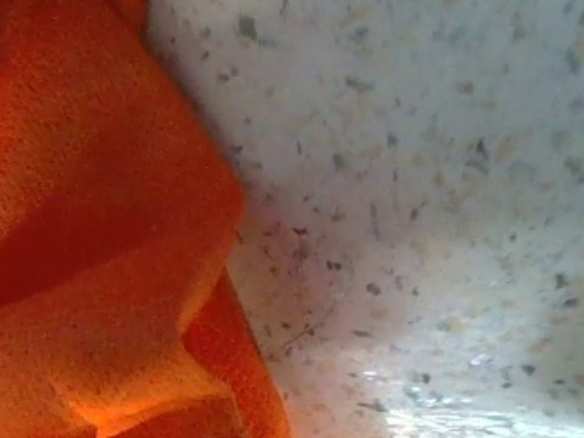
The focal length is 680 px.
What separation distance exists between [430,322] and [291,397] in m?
0.034

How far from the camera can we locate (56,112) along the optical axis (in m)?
0.105

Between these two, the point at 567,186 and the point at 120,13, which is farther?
the point at 120,13

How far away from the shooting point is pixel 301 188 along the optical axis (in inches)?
4.52

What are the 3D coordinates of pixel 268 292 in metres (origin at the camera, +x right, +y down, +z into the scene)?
(-0.004, 0.014, 0.124)

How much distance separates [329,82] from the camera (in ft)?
0.351

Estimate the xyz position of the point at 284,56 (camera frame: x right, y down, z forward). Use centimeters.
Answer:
(-0.1, -2.6, 10.9)

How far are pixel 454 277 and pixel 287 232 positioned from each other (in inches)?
1.17

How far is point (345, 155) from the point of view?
10.9cm

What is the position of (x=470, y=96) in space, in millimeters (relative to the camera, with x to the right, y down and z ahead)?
(25, -17, 97)

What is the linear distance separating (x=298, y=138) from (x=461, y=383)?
0.048 meters

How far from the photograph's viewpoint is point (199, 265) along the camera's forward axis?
0.108m

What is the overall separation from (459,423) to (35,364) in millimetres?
68

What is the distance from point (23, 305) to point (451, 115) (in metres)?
0.069

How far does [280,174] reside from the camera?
116 millimetres

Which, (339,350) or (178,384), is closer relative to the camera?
(178,384)

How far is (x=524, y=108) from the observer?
0.309 feet

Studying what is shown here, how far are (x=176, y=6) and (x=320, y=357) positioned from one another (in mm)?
66

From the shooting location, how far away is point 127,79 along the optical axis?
11.0cm

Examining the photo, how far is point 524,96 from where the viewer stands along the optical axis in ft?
0.308
